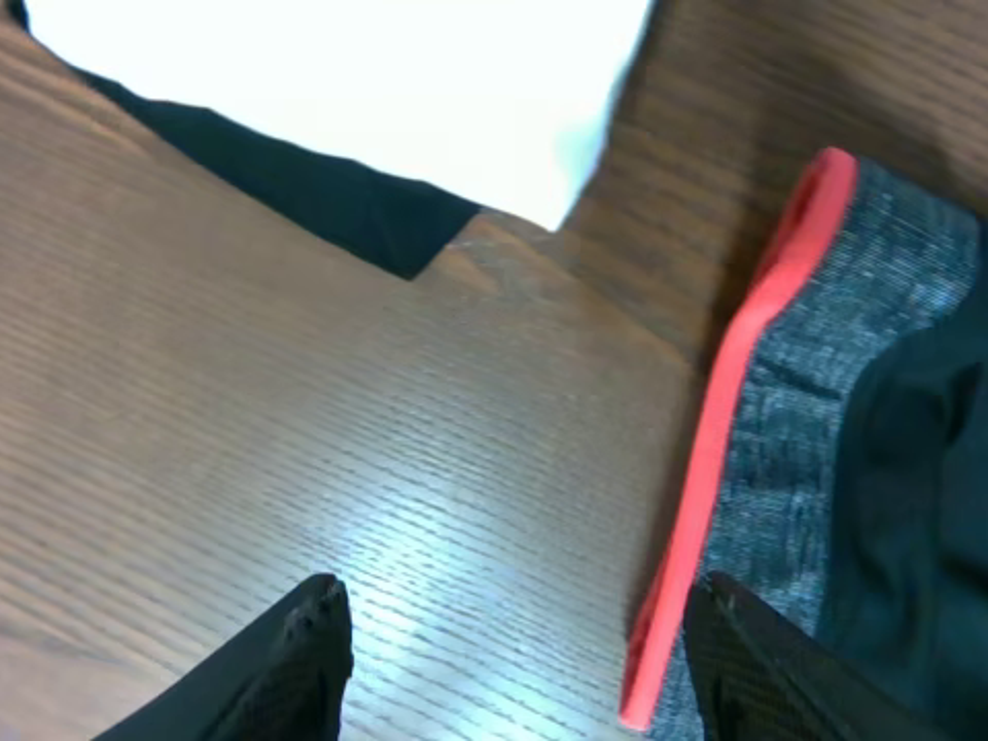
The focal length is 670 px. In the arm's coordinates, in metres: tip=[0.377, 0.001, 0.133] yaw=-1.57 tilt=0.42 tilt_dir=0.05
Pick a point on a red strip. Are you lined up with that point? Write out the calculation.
Red strip: at (824, 196)
Going straight down, the gripper lands at: (526, 451)
Gap right in the image ≈ 0.080 m
Gap up in the image ≈ 0.078 m
Image right, in the arm's axes = (cos(yaw), sin(yaw)) = (cos(-1.57), sin(-1.57)) = (0.001, -1.000)
Image up, in the arm's axes = (-sin(yaw), cos(yaw)) = (1.000, 0.001)
Move = gap right × image right + gap up × image up = 0.080 × (0.001, -1.000) + 0.078 × (1.000, 0.001) = (0.078, -0.080) m
Target = tip + move = (0.377, 0.001) + (0.078, -0.080) = (0.455, -0.079) m
Length of the move = √(0.078² + (-0.080)²) = 0.112 m
Lined up (within 0.02 m)? 0.112 ≥ 0.02, so no
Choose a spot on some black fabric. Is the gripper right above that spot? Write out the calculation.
Black fabric: at (387, 217)
Going straight down, the gripper lands at: (526, 451)
Gap right in the image ≈ -0.048 m
Gap up in the image ≈ 0.081 m
Image right, in the arm's axes = (cos(yaw), sin(yaw)) = (cos(-1.57), sin(-1.57)) = (0.001, -1.000)
Image up, in the arm's axes = (-sin(yaw), cos(yaw)) = (1.000, 0.001)
Move = gap right × image right + gap up × image up = -0.048 × (0.001, -1.000) + 0.081 × (1.000, 0.001) = (0.081, 0.048) m
Target = tip + move = (0.377, 0.001) + (0.081, 0.048) = (0.458, 0.049) m
Length of the move = √(0.081² + 0.048²) = 0.094 m
Lined up (within 0.02 m)? 0.094 ≥ 0.02, so no
